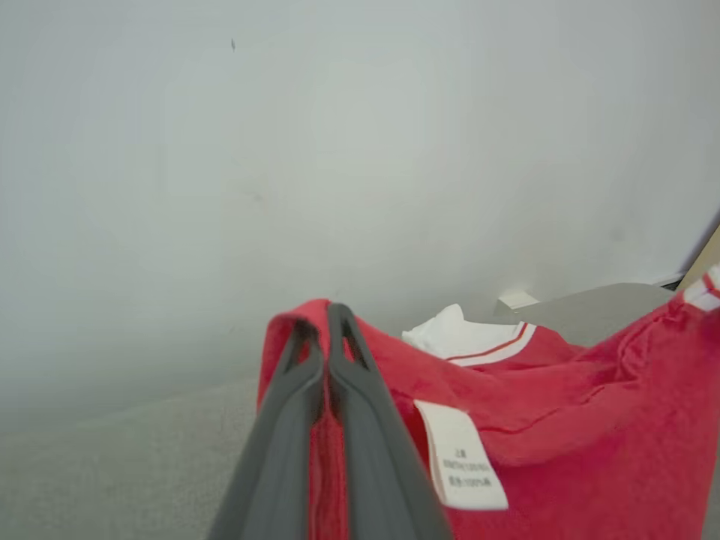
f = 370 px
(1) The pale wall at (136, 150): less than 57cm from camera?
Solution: Yep
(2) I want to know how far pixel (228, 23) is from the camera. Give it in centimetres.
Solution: 32.9cm
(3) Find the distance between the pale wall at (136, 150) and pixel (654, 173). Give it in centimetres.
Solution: 86.9cm
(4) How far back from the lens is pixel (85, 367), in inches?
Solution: 17.4in
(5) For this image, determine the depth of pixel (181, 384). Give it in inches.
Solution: 20.7in
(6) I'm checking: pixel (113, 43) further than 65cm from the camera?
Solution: Nope
